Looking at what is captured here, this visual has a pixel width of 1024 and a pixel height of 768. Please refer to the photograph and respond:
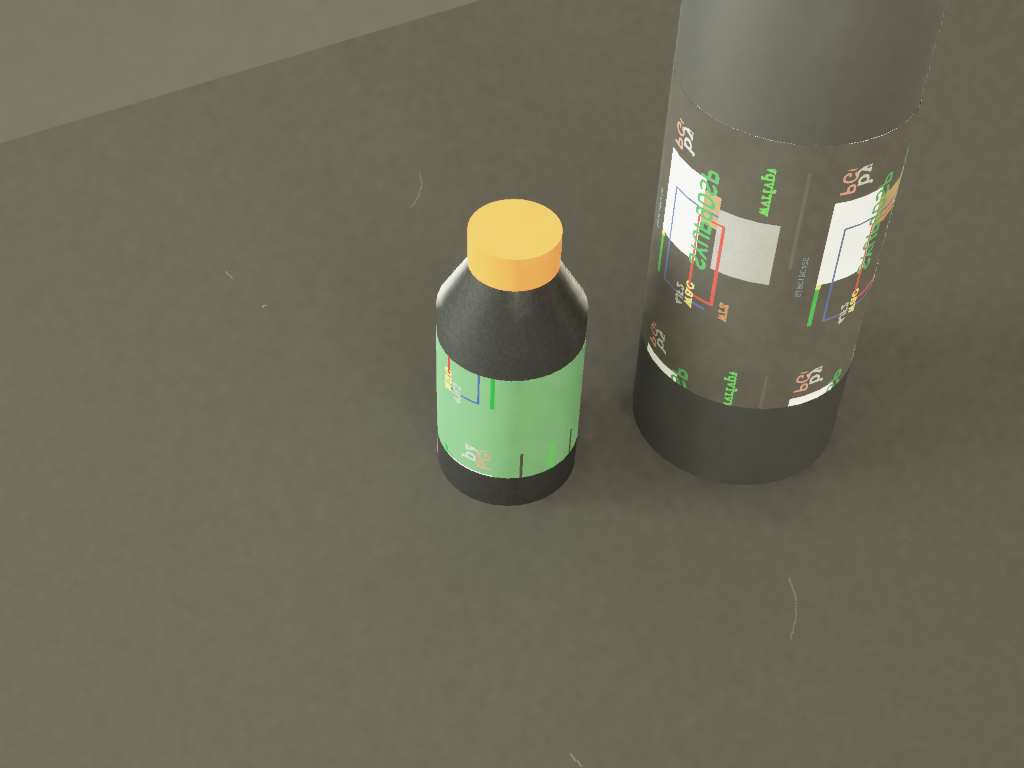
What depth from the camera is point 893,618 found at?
1.622ft

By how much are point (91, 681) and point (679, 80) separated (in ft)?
0.86

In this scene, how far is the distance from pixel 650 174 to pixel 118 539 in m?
0.29

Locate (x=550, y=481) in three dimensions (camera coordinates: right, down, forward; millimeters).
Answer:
(14, 34, 523)

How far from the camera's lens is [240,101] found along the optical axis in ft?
2.27

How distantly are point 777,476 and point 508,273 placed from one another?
0.14 meters

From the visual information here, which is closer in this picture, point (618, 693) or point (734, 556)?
point (618, 693)

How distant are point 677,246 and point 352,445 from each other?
5.72 inches

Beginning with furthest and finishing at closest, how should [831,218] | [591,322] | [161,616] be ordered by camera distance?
[591,322], [161,616], [831,218]

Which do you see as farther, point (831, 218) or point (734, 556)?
point (734, 556)

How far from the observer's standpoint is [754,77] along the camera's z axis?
0.42 meters

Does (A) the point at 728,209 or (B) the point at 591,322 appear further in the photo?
(B) the point at 591,322

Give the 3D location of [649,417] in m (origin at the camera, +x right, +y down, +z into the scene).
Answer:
(0.050, 0.012, 0.539)

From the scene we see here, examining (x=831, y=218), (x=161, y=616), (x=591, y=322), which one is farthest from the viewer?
(x=591, y=322)

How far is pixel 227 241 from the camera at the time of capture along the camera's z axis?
2.037 feet

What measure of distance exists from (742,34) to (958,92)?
1.118 ft

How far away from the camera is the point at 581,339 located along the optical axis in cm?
48.6

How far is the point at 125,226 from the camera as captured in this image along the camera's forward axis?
2.053 ft

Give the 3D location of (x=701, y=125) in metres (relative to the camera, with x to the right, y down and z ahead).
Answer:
(0.057, -0.077, 0.441)

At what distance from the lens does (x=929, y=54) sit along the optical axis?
0.43 meters

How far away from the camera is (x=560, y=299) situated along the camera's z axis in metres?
0.47

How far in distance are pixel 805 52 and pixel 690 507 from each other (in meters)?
0.18

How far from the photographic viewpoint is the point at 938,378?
0.57 m
